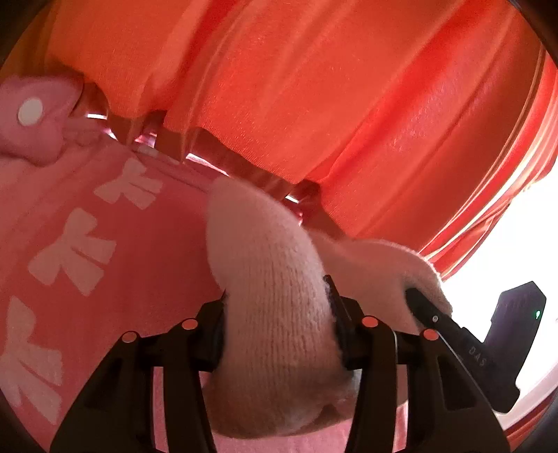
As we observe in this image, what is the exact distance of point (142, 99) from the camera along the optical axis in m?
0.232

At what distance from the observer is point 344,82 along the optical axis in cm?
25.4

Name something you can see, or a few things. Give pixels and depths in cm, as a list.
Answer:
- folded beige fuzzy knit garment (272,314): 8.9 cm
- pink bed cover (146,265): 21.0 cm

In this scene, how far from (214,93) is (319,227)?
0.317 m

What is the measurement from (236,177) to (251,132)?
112mm

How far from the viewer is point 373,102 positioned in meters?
0.279

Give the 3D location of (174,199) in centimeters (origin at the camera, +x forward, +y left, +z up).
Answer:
(29.6, 15.4, 4.5)

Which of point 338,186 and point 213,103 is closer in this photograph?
point 213,103

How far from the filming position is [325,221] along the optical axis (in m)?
0.425

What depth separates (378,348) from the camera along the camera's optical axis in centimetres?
6.4

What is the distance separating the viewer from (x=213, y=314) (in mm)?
91

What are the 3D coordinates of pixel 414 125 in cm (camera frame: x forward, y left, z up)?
(28.9, -24.1, 18.2)

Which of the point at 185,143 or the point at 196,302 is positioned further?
the point at 185,143

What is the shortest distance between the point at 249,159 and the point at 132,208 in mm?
217

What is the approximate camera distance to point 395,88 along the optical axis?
10.67 inches

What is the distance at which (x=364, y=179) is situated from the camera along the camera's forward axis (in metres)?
0.361

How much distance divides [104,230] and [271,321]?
23.3 cm

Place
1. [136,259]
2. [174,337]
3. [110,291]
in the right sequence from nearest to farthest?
1. [174,337]
2. [110,291]
3. [136,259]
